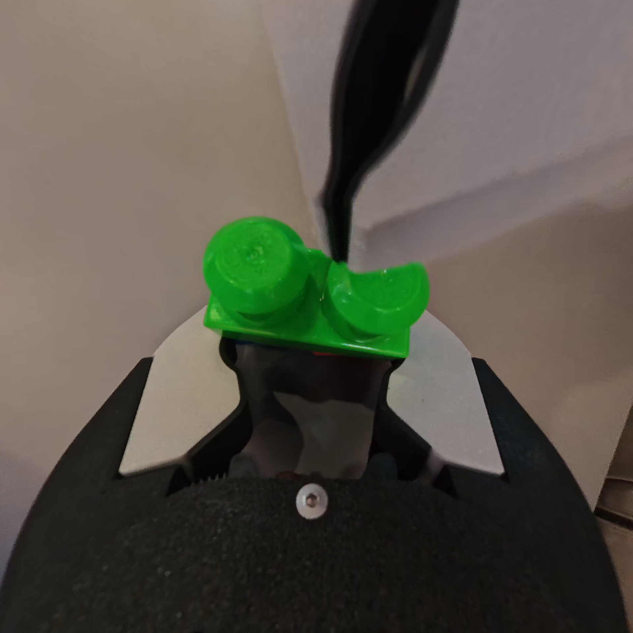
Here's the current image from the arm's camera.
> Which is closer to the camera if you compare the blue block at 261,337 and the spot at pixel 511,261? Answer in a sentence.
I'd say the blue block at 261,337.
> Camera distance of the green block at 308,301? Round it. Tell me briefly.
Roughly 3 in.
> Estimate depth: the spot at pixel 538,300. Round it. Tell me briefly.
Estimated at 6 in.
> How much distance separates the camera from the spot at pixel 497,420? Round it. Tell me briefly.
About 3 in from the camera.
